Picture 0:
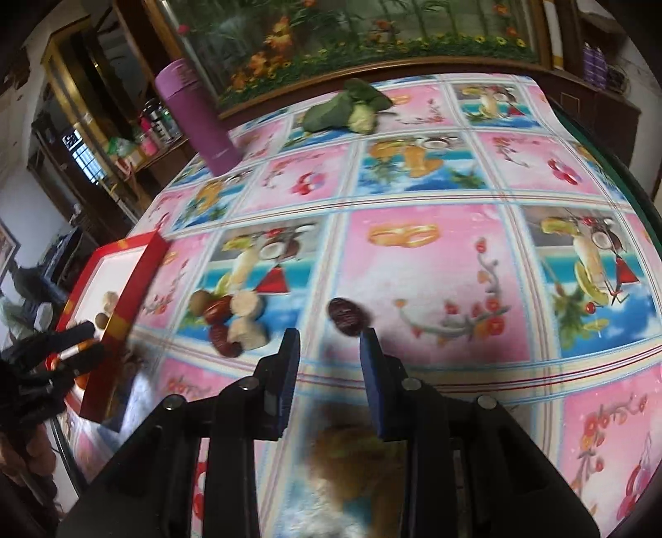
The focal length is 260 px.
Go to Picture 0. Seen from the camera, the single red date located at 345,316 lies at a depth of 5.4 in.
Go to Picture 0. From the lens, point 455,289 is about 5.5 in away.
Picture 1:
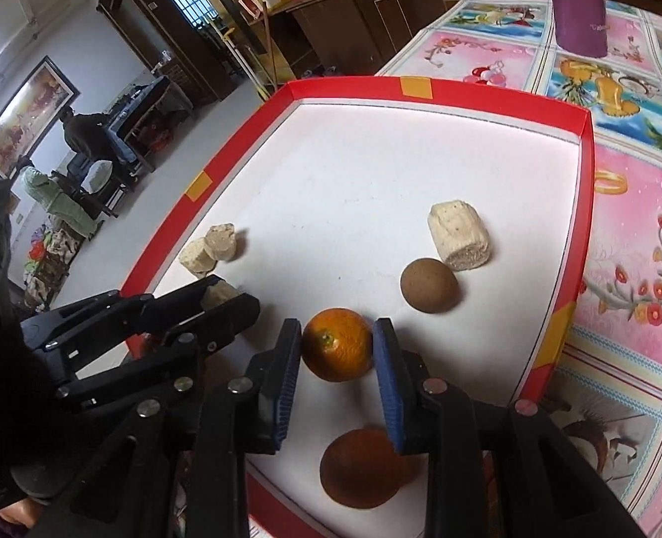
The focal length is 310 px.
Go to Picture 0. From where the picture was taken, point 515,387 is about 3.7 in away.
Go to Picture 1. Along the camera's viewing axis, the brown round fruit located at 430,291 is 4.7 in out.
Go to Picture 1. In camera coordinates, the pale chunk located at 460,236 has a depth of 4.6 in.
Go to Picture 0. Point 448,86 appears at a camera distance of 11.4 in.
